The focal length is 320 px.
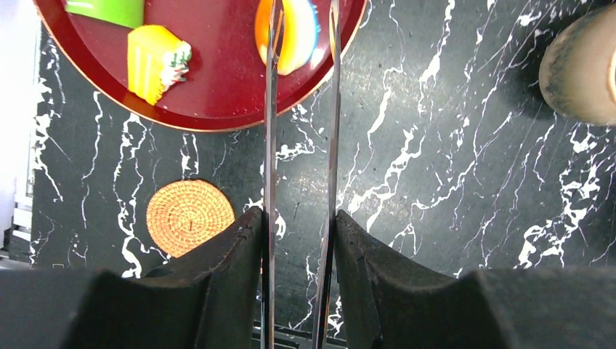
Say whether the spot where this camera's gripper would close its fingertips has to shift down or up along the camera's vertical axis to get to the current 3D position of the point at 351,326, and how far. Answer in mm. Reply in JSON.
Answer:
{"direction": "down", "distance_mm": 28}

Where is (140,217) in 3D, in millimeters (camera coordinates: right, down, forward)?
(-185, 45, 357)

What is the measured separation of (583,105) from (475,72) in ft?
0.310

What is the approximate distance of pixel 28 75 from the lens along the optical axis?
31.5 centimetres

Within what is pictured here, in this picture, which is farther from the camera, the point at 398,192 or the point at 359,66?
the point at 398,192

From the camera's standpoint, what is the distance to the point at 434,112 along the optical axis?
0.328 metres

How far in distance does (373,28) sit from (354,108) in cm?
7.8

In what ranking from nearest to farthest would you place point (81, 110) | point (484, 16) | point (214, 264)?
point (214, 264) → point (484, 16) → point (81, 110)

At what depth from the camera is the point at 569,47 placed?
261 mm

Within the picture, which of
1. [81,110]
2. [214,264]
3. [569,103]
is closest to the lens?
[214,264]

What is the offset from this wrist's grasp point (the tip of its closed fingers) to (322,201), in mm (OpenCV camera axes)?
(25, 9, 205)

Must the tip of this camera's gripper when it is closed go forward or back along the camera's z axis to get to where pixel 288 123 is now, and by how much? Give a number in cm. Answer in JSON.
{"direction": "forward", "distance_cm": 18.0}

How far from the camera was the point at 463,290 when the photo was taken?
3.7 cm

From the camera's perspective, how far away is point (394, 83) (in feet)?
1.049

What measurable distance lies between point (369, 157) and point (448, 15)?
0.157 m

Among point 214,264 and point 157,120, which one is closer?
point 214,264

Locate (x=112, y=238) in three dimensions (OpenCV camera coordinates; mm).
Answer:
(-222, 72, 364)

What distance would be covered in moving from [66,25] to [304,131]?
0.246 metres

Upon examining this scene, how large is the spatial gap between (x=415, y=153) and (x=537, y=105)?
0.441ft

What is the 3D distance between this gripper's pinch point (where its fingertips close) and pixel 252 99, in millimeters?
201

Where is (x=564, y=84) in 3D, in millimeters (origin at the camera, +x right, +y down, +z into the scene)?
(226, -80, 268)

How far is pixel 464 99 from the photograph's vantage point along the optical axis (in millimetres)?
324

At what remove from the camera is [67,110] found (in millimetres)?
323

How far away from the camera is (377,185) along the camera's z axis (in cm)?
34.9

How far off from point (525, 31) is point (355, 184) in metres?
0.226

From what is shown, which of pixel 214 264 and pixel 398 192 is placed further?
pixel 398 192

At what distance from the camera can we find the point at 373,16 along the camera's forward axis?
0.992 feet
